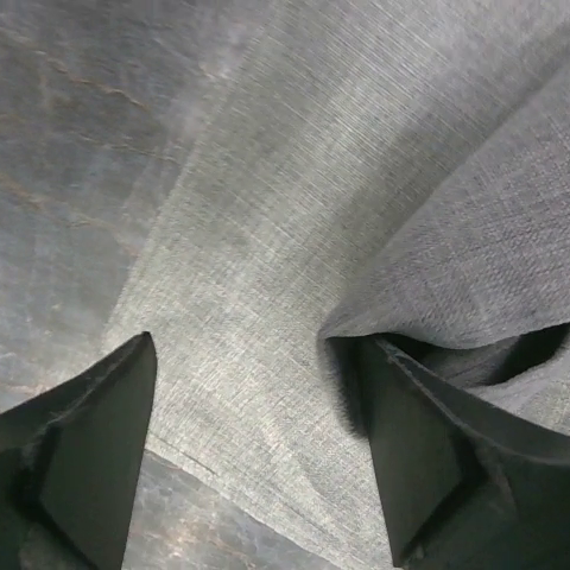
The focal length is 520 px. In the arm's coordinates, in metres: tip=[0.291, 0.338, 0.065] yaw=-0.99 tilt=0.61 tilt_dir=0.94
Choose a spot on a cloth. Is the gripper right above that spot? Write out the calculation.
Cloth: pixel (476, 175)
Going straight down, the gripper lands at: (290, 290)
Offset right in the picture ≈ 0.055 m
Offset up in the picture ≈ 0.049 m
Picture right, in the arm's axes = (cos(yaw), sin(yaw)) = (cos(-0.99), sin(-0.99)) = (0.549, -0.836)
Picture up, in the arm's axes = (-sin(yaw), cos(yaw)) = (0.836, 0.549)
Move = offset right × picture right + offset up × picture up = 0.055 × (0.549, -0.836) + 0.049 × (0.836, 0.549) = (0.071, -0.019) m
Goal = tip + move = (0.291, 0.338) + (0.071, -0.019) = (0.362, 0.319) m
Distance to move = √(0.071² + (-0.019)²) = 0.073 m
Lined up (within 0.02 m)? 0.073 ≥ 0.02, so no
